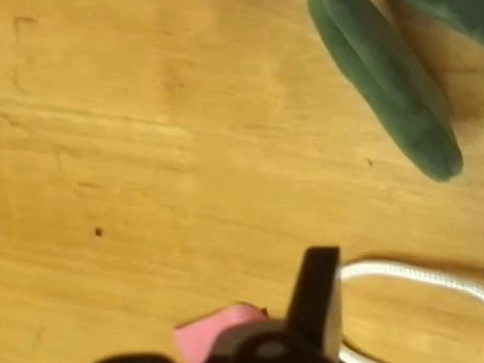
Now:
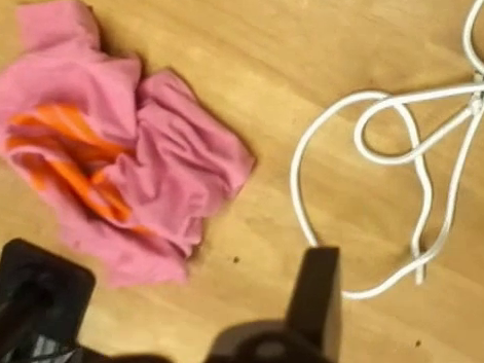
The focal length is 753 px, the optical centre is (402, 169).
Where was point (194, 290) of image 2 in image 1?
out of view
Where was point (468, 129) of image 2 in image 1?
out of view
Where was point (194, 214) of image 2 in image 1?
out of view
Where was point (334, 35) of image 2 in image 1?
out of view
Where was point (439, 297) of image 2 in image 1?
out of view
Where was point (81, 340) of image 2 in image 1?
out of view
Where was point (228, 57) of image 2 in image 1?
[473, 337]
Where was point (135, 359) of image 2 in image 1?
on the gripper
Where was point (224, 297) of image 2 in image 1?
out of view
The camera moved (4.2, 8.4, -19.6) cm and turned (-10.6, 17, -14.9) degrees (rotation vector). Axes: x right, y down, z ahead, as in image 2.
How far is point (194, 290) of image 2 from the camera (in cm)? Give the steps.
Match in image 1: out of view, so can't triangulate
Depth ≈ 61.3 cm
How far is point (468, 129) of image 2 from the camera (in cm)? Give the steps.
Match in image 1: out of view, so can't triangulate
Depth ≈ 52.4 cm
